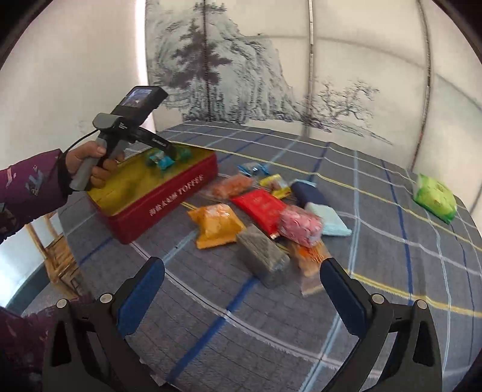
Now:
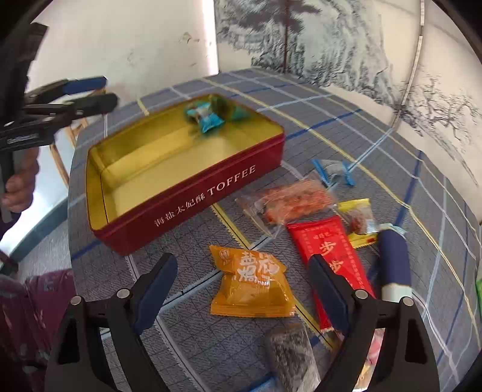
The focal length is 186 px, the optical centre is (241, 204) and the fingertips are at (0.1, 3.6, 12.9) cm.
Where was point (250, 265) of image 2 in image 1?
[212, 208]
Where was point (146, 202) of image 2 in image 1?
[146, 196]
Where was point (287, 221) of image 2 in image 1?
[229, 194]
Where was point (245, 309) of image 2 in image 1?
[219, 240]
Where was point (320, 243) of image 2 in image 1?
[252, 199]
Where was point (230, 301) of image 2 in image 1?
[208, 235]
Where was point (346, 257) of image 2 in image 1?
[271, 200]
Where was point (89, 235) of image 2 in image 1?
[94, 241]
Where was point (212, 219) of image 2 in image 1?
[184, 209]
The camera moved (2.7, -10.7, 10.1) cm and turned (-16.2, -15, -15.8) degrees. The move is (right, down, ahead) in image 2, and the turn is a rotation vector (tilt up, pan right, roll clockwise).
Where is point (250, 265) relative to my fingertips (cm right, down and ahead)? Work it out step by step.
In image 1: (212, 208)
Lens distortion: small
With the camera's turn undone = (212, 208) rotated by (16.2, 15, 15.8) degrees = (268, 153)
Disparity in y = 153 - 265 = -112 px
Pixels from centre = 153 - 204 = -51 px
Depth = (focal length × move down - pixels from centre × move ahead) / disparity = (186 × (-10.7) - (-51) × 10.1) / (-112) = (-1990.2 - (-515.1)) / (-112) = -1475.1 / (-112) = 13.2 cm
Right of the camera ≈ 0.6 cm
Down from the camera ≈ 4.5 cm
Offset = (right, down, depth) - fingertips = (0.6, 4.5, 13.2) - (0.1, 3.6, 12.9) = (0.5, 0.9, 0.3) cm
Between the fingers? yes
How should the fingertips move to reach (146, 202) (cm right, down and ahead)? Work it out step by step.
In image 1: (146, 196)
Lens distortion: too large to triangulate
Depth by eye ≈ 14.3 cm
Right of the camera ≈ -8.1 cm
Down from the camera ≈ -0.2 cm
Offset = (right, down, depth) - fingertips = (-8.1, -0.2, 14.3) - (0.1, 3.6, 12.9) = (-8.2, -3.8, 1.4) cm
Between the fingers? no
